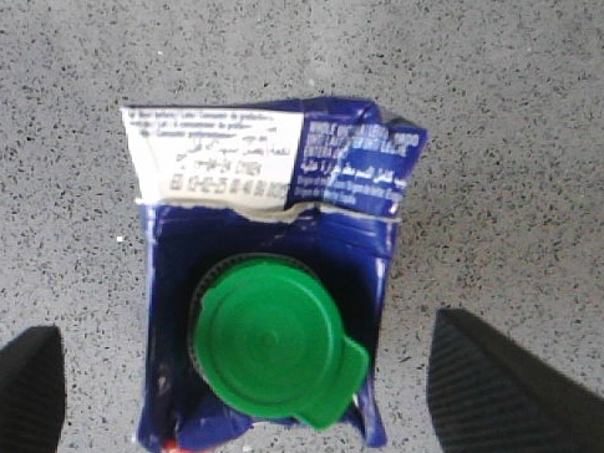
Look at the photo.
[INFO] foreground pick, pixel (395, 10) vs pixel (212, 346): Pixel (212, 346)
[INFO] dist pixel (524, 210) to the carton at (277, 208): 0.254 m
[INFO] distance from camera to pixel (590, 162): 0.366 m
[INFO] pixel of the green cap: (272, 352)
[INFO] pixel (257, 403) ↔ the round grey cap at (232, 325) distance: Round grey cap not visible
